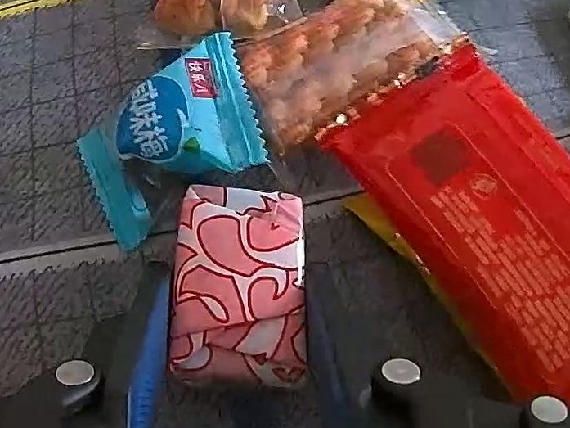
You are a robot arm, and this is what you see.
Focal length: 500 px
In a horizontally mirrored copy of this shot, the overlapping red packet at (494,239) sits on which side of the pink candy at (239,288), left or right?
left

Reading the picture like a line of English text, which of the pink candy at (239,288) or the overlapping red packet at (494,239) would you reach first?
the pink candy

